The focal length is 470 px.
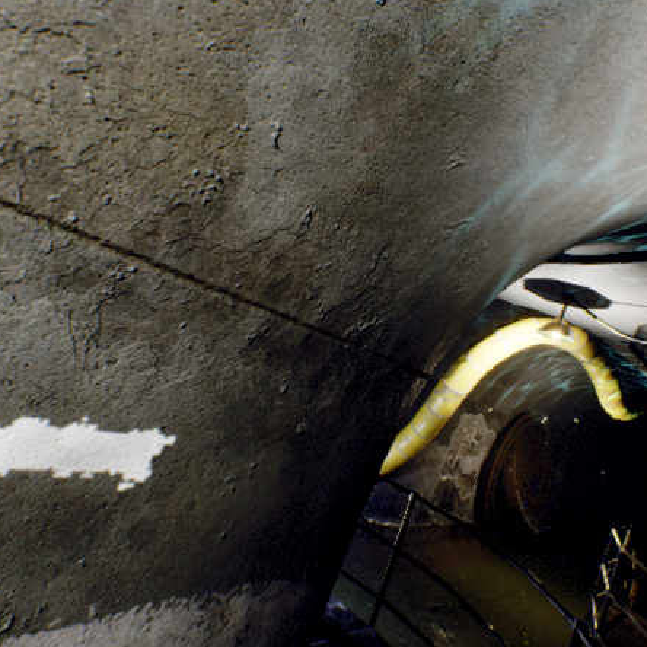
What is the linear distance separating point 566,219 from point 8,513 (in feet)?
6.66

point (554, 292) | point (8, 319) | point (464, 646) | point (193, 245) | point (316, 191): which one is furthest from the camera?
point (464, 646)

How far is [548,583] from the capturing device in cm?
975

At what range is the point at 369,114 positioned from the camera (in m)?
1.13

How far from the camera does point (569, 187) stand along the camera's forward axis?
1.64 meters

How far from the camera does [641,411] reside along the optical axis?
29.9ft

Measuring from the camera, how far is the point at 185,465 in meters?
1.32

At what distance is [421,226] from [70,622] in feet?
4.65

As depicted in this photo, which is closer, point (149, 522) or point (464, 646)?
point (149, 522)

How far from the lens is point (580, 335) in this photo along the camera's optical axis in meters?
6.31

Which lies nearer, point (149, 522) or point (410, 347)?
point (149, 522)

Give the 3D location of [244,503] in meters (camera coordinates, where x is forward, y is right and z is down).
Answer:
(1.50, -0.24, 0.57)

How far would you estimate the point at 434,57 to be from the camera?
1.09 meters

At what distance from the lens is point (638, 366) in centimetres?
736

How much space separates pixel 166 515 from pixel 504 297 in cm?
586

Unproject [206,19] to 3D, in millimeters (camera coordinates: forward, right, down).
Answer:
(876, -203, -542)

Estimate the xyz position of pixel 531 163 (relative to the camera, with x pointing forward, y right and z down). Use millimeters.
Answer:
(1461, 681, -519)

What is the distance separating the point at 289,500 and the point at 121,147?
121 centimetres

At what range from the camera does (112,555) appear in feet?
4.09

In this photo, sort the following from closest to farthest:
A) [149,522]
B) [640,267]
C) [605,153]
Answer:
[149,522]
[605,153]
[640,267]

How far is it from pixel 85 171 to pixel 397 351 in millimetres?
1184

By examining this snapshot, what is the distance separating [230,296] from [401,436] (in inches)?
252

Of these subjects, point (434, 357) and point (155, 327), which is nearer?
point (155, 327)
